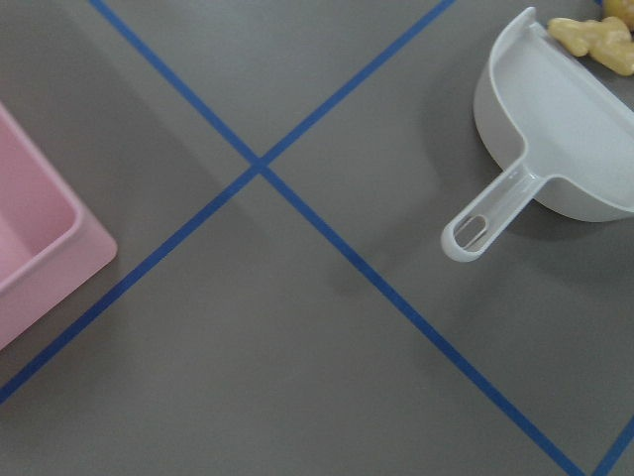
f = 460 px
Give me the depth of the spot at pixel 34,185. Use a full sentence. The spot at pixel 34,185 is at a depth of 15.7 inches.
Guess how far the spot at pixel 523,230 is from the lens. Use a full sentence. Judging by eye, the spot at pixel 523,230 is 16.9 inches from the camera.
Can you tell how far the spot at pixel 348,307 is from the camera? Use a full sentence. Along the camera's viewing axis, the spot at pixel 348,307 is 15.7 inches out.
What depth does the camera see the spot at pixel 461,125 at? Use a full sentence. The camera sees the spot at pixel 461,125 at a depth of 17.8 inches.
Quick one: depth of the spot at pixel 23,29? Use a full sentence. In this image, the depth of the spot at pixel 23,29 is roughly 17.4 inches.
